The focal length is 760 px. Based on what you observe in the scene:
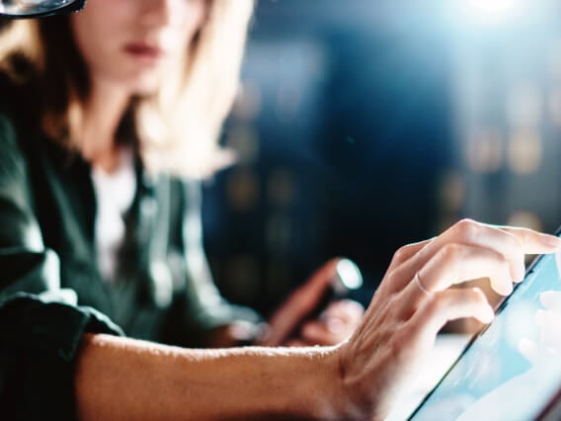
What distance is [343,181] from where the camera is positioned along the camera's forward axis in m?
4.73

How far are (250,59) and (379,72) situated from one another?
3.04ft

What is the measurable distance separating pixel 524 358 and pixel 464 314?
52 millimetres

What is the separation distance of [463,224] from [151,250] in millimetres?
834

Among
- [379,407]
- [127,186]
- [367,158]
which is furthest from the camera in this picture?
[367,158]

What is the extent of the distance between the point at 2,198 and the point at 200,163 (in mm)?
753

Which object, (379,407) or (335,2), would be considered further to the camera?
(335,2)

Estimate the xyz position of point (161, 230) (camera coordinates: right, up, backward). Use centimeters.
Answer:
(-22, -4, -139)

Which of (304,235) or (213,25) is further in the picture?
(304,235)

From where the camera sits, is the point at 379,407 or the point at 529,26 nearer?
the point at 379,407

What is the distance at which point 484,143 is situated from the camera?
486 centimetres

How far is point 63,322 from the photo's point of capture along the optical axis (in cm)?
64

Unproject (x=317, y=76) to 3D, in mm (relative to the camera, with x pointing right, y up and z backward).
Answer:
(237, 858, -4865)

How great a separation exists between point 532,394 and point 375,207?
4096mm

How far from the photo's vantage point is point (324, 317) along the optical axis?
982 mm

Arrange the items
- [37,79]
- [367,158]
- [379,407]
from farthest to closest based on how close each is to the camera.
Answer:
[367,158], [37,79], [379,407]

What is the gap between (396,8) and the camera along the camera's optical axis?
4.55 metres

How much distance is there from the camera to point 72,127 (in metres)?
1.05

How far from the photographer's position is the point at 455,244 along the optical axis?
0.56 m

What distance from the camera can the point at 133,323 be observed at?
1234 mm

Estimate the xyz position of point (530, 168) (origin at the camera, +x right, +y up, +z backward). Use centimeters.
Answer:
(160, 27, -484)

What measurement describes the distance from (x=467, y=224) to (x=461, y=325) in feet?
9.78

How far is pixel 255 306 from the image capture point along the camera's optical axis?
503cm
